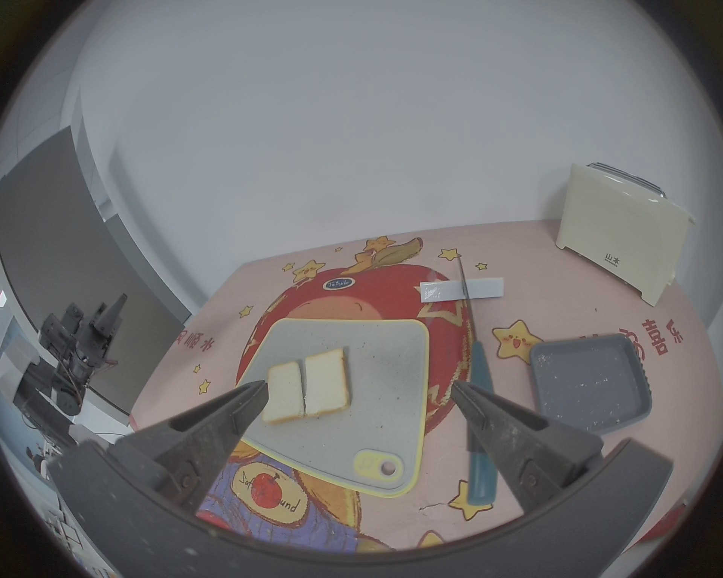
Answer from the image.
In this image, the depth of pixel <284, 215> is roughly 48.7 centimetres.
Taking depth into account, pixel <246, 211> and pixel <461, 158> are 60.8 centimetres apart.
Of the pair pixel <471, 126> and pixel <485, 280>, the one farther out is pixel <471, 126>.
